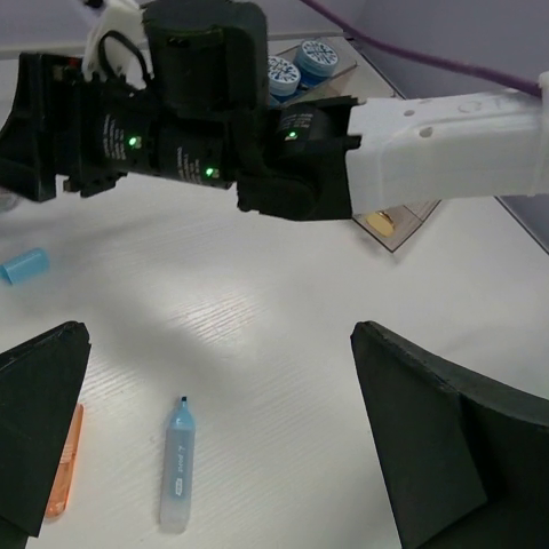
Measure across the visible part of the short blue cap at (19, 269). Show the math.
Actual size ≈ 4.4 cm
Edges: (0, 278), (47, 256)
Apparent size = √((47 - 0)² + (278 - 256)²) = 52 px
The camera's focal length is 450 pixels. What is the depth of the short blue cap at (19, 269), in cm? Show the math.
Distance = focal length × actual size / apparent size = 450 × 4.4 / 52 = 38.1 cm
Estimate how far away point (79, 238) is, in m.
0.455
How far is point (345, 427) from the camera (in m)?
0.436
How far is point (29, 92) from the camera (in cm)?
29.2
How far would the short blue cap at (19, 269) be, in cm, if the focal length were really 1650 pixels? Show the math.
Distance = focal length × actual size / apparent size = 1650 × 4.4 / 52 = 139.6 cm
